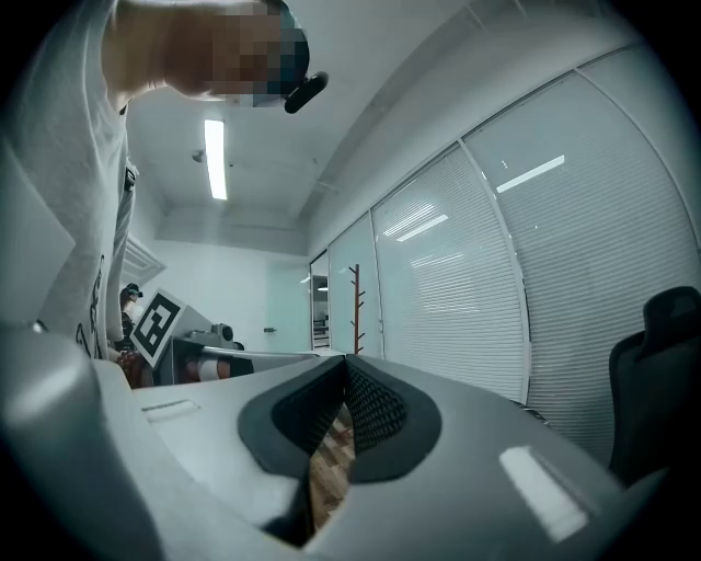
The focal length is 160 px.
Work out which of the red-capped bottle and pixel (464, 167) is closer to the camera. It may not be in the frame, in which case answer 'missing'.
missing
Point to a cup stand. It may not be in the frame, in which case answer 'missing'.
missing
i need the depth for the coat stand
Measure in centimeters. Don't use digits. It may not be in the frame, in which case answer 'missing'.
one hundred sixty-three centimetres
